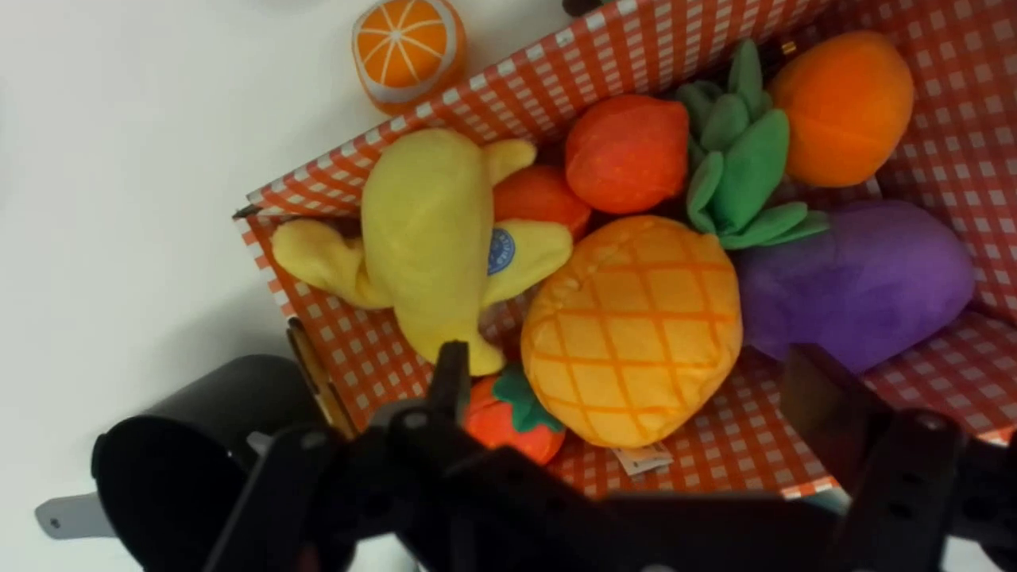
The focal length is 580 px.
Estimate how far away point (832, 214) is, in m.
0.224
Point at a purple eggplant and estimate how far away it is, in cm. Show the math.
Location: (866, 279)
Endpoints: (826, 230), (884, 360)
Span in pixels = √((884 − 826)² + (360 − 230)²) = 142 px
True span ≈ 5.3 cm
Depth = focal length × true span ÷ span in pixels = 580 × 5.3 ÷ 142 = 21.6 cm
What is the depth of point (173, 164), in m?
0.330
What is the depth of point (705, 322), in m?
0.209
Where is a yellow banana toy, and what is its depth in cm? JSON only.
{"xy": [428, 238], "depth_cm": 19.7}
